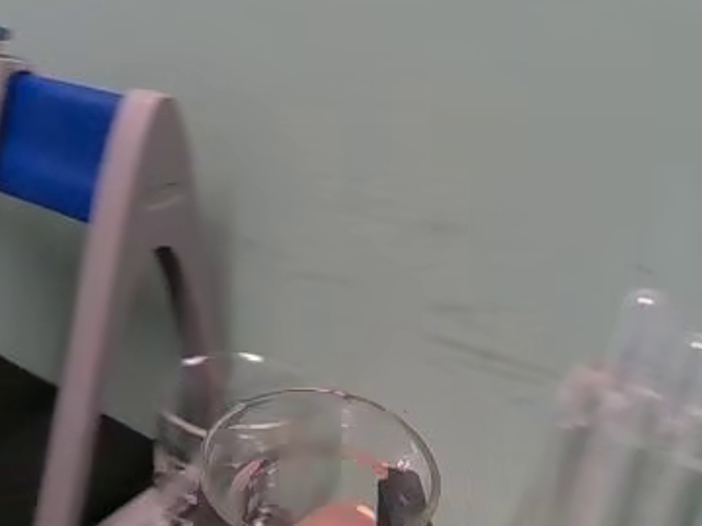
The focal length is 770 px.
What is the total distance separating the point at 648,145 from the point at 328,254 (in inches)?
7.14

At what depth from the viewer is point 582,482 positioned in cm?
39.9

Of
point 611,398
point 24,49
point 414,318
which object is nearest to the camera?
point 611,398

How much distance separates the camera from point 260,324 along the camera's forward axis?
49.0 cm

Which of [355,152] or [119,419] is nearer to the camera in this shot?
[355,152]

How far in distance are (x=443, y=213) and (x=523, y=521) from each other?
172mm

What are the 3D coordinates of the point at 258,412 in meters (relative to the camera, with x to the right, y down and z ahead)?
(-0.020, 0.032, 0.162)

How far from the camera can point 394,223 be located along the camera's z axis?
1.384 ft

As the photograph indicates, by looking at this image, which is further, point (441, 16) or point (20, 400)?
point (20, 400)

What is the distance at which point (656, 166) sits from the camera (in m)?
0.348

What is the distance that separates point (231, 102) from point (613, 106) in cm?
21.9

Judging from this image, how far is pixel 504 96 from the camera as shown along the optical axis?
0.375m

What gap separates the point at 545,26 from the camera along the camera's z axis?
357 millimetres

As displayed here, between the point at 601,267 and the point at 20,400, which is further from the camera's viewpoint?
the point at 20,400

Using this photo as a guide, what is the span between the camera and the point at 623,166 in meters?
0.355

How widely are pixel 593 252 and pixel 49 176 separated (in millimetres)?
281

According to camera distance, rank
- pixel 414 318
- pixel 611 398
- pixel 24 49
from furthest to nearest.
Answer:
1. pixel 24 49
2. pixel 414 318
3. pixel 611 398

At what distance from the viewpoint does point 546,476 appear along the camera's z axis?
41.0cm

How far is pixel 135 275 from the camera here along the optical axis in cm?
38.8

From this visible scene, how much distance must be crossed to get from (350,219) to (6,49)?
1.033 ft

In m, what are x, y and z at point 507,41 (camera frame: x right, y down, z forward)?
(0.073, -0.104, 0.367)

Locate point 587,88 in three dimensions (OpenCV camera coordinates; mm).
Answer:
(105, -78, 354)

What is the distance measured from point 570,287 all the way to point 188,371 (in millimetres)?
218
